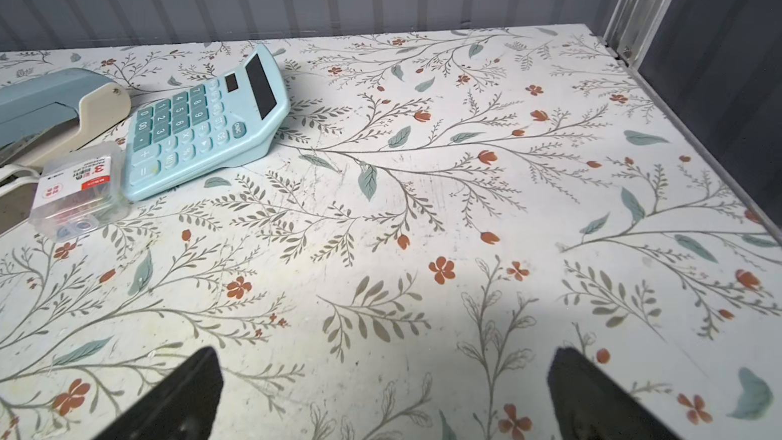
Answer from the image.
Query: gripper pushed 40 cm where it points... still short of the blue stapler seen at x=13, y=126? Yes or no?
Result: no
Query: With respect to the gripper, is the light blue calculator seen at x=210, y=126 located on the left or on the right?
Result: Looks like left.
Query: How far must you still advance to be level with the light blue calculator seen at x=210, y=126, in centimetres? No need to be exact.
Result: I'd say 21 cm.
